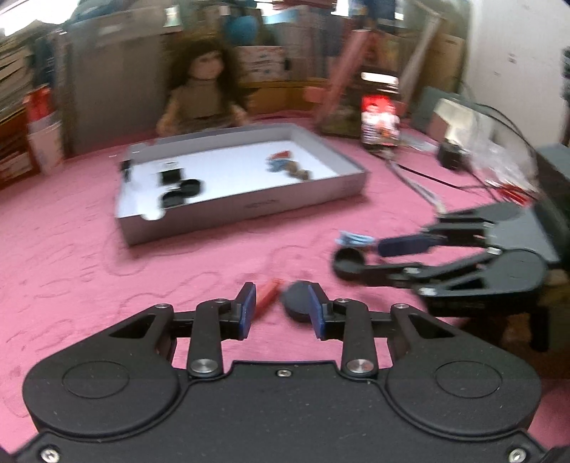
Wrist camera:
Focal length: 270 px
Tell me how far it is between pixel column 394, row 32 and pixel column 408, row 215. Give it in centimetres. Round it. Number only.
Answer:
73
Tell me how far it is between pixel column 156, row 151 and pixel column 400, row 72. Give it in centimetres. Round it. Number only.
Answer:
78
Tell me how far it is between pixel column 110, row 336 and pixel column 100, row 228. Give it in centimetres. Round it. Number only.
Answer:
25
